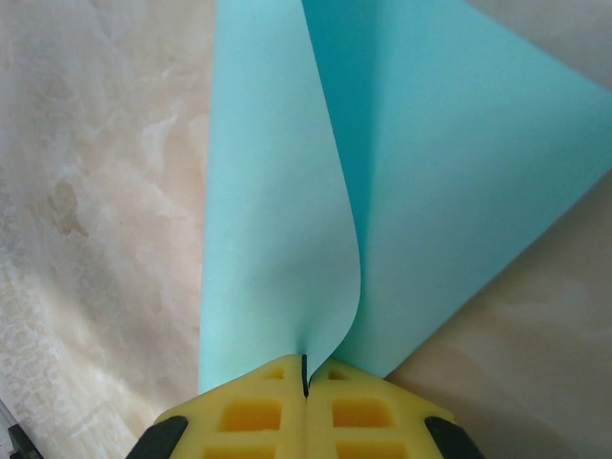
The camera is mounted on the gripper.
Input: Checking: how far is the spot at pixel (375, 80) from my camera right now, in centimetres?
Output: Estimated at 6.6 cm.
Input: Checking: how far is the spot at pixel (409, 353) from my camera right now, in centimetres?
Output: Estimated at 7.5 cm.
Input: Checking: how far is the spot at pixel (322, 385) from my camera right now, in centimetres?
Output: Estimated at 7.4 cm.
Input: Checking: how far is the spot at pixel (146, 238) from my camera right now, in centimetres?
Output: Estimated at 13.5 cm.
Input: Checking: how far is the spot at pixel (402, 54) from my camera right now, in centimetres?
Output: Estimated at 6.2 cm.
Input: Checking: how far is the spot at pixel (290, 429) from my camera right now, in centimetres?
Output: Estimated at 6.0 cm.
